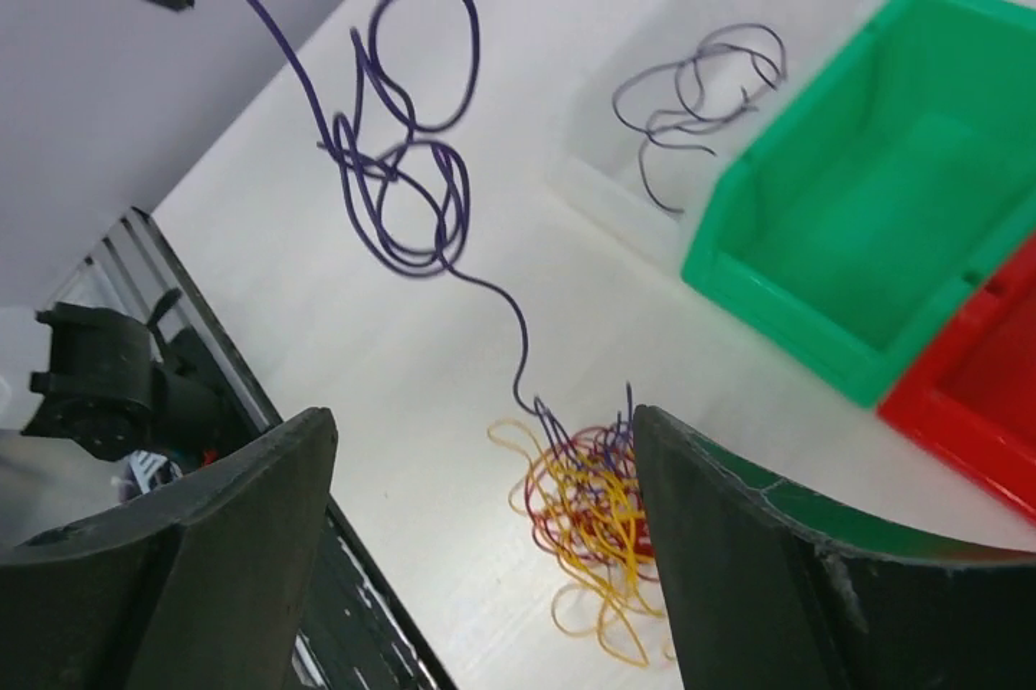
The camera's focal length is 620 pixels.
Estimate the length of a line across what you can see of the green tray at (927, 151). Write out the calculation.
True size ≈ 12.2 cm
Opposite edges: (813, 81), (1003, 259)
Apparent size = √((1003 − 813)² + (259 − 81)²) = 260 px
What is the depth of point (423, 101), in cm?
54.1
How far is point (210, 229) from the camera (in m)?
0.603
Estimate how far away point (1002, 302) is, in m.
0.245
